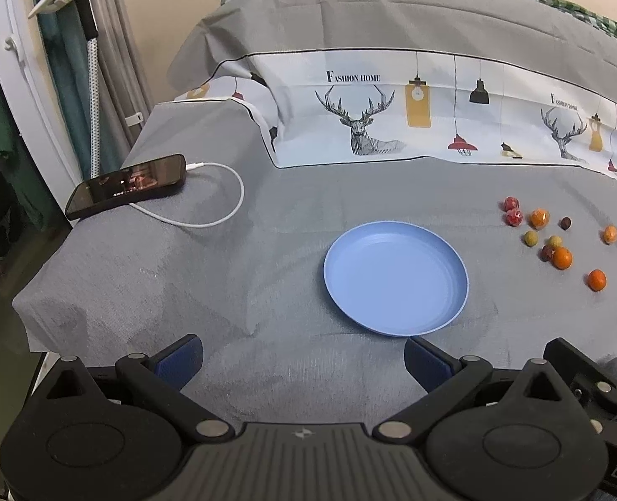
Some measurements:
Q1. Give the 3D distance separating pixel (127, 366) and pixel (59, 214). In mm, please. Digits only.
A1. 1344

Q2. For pixel (59, 214) and pixel (519, 401), whose distance to the camera is larger?
A2. pixel (59, 214)

Q3. need distance pixel (519, 401) to pixel (540, 97)
In mm, please. Digits only.
A3. 885

Q4. Checking: how far is pixel (286, 250) from pixel (145, 245)? In mm, please. Digits only.
A4. 222

Q5. Determine whether pixel (127, 366) is positioned at a distance of less than 140mm from the camera. True or false?
A5. true

Q6. How far back from the lens is pixel (261, 26)? In mm, please. Digits only.
A6. 573

Q7. Checking: how far is pixel (286, 250) from my camera right now? In mm, please. Digits only.
A7. 463

Q8. Identify the one closer to the camera: pixel (145, 245) or pixel (540, 97).
A8. pixel (145, 245)

